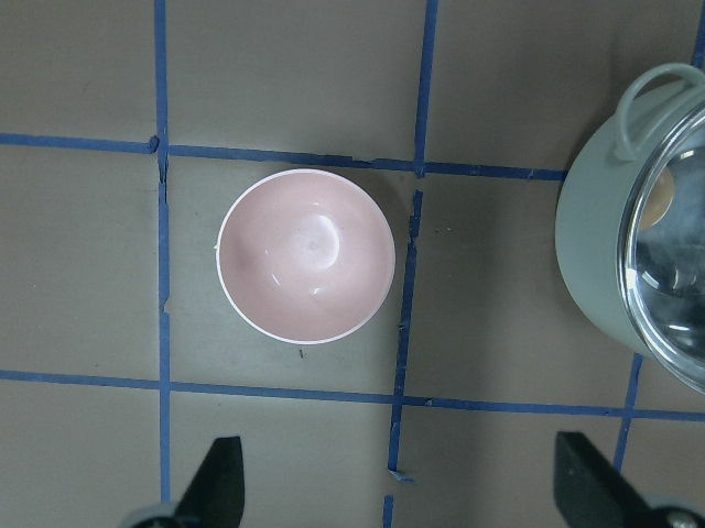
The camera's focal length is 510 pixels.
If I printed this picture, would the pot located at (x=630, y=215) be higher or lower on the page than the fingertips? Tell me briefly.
In the picture, the pot located at (x=630, y=215) appears higher than the fingertips.

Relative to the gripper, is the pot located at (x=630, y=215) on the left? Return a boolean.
False

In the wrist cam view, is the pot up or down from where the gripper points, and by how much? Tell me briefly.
I'd say 7.0 centimetres up.

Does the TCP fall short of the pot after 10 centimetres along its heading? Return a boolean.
True

